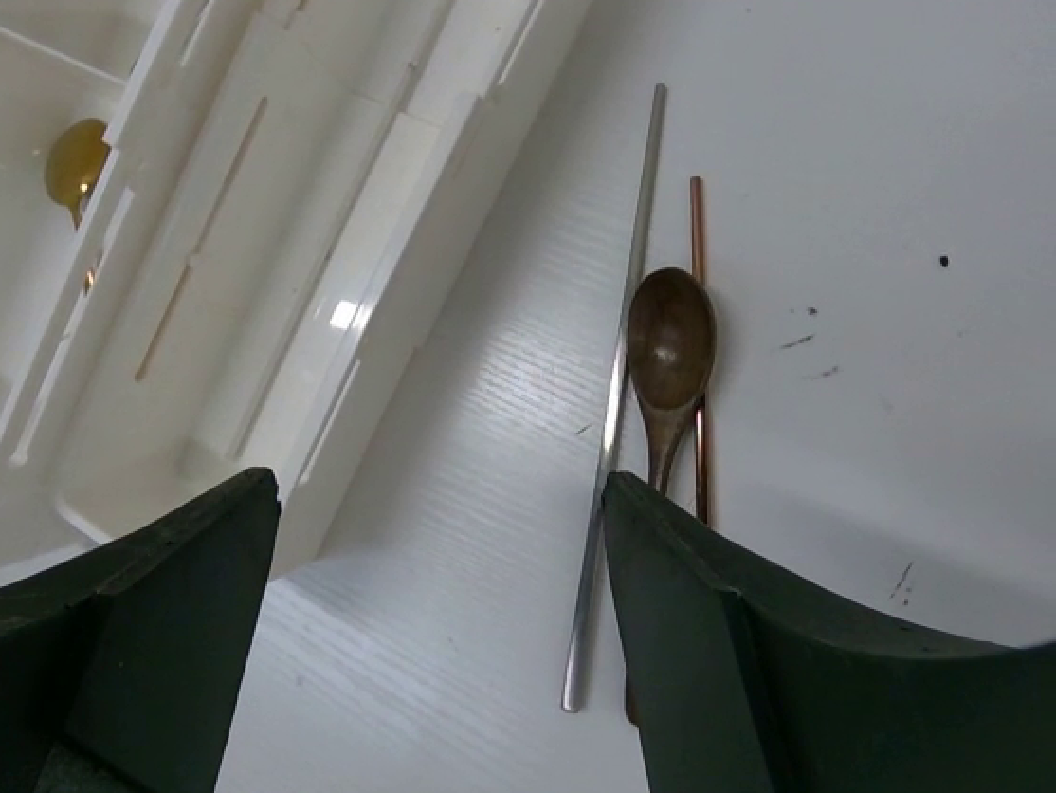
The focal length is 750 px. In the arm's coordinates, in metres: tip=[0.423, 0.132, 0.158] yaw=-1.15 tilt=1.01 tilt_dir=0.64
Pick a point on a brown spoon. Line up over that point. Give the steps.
Brown spoon: pixel (670, 321)
Spot straight below the gripper: (573, 479)
Gap right in the picture ~ 0.038 m
Gap up in the picture ~ 0.054 m
Picture right, in the arm's axes = (cos(yaw), sin(yaw)) = (cos(-1.15), sin(-1.15)) = (0.408, -0.913)
Picture up, in the arm's axes = (-sin(yaw), cos(yaw)) = (0.913, 0.408)
Move = gap right * picture right + gap up * picture up = 0.038 * (0.408, -0.913) + 0.054 * (0.913, 0.408) = (0.065, -0.013) m
Target = tip + move = (0.423, 0.132) + (0.065, -0.013) = (0.488, 0.119) m
Length of the move = sqrt(0.065**2 + (-0.013)**2) = 0.066 m
Already lined up (within 0.02 m)? 0.066 >= 0.02, so no
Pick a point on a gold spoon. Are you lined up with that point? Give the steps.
Gold spoon: pixel (76, 160)
Spot straight below the gripper: (573, 479)
Gap right in the picture ~ -0.233 m
Gap up in the picture ~ 0.149 m
Picture right, in the arm's axes = (cos(yaw), sin(yaw)) = (cos(-1.15), sin(-1.15)) = (0.408, -0.913)
Picture up, in the arm's axes = (-sin(yaw), cos(yaw)) = (0.913, 0.408)
Move = gap right * picture right + gap up * picture up = -0.233 * (0.408, -0.913) + 0.149 * (0.913, 0.408) = (0.041, 0.274) m
Target = tip + move = (0.423, 0.132) + (0.041, 0.274) = (0.464, 0.406) m
Length of the move = sqrt(0.041**2 + 0.274**2) = 0.277 m
Lined up (within 0.02 m)? 0.277 >= 0.02, so no
